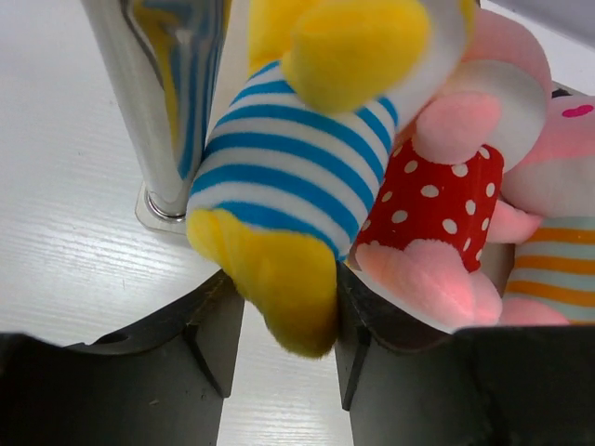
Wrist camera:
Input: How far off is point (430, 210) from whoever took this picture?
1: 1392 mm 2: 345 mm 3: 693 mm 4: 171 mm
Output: 4
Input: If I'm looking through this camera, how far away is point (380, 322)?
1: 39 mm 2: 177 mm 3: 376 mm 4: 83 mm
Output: 4
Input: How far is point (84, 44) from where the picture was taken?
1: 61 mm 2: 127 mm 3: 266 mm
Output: 3
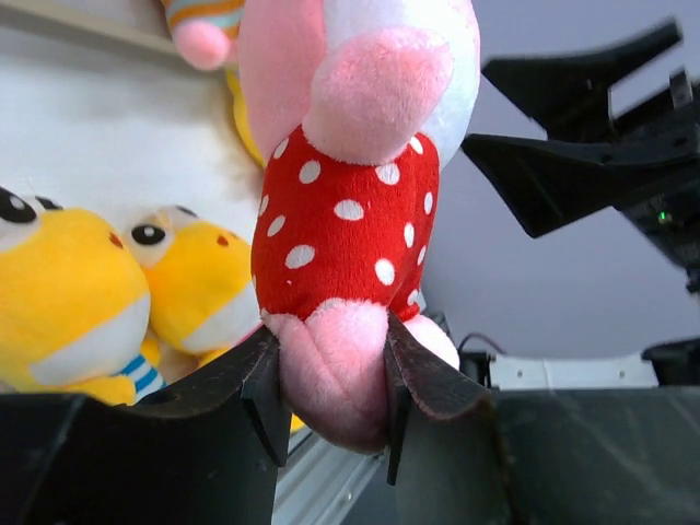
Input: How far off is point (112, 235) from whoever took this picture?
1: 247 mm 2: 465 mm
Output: 1
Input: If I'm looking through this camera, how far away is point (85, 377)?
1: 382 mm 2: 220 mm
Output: 2
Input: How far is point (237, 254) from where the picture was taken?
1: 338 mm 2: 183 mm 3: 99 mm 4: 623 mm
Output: 1
